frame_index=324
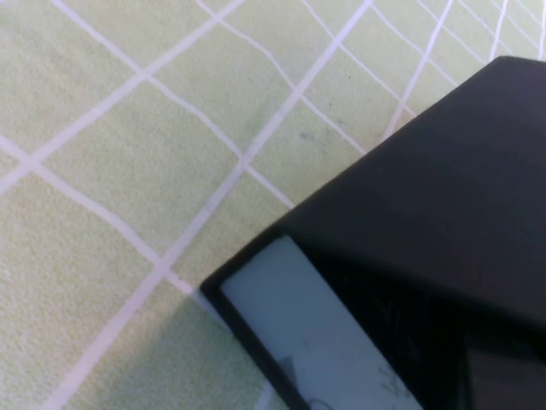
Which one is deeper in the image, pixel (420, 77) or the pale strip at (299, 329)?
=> Pixel (420, 77)
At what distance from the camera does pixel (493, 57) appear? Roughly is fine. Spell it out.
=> Thirty-two centimetres
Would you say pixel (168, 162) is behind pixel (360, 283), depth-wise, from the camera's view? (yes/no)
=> Yes
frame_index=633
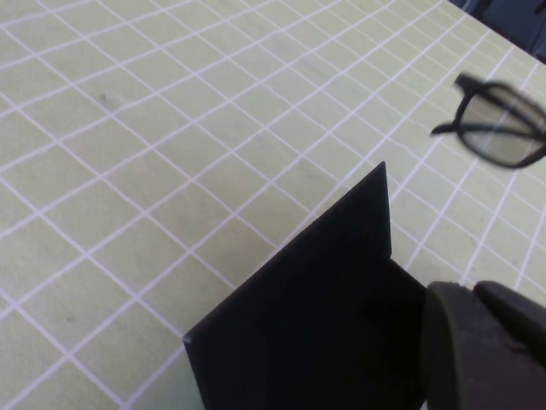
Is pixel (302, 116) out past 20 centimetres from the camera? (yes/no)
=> Yes
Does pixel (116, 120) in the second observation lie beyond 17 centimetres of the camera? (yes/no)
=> Yes
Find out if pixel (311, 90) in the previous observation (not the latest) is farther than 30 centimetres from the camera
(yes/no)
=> No
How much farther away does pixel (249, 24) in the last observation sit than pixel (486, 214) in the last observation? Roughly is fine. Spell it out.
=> Ten centimetres
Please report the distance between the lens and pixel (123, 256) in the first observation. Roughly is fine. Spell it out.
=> Twelve centimetres
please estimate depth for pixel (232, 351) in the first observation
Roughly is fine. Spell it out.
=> Thirteen centimetres
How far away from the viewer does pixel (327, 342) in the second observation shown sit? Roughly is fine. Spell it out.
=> Thirty centimetres
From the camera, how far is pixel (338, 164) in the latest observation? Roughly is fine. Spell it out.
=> Forty-four centimetres
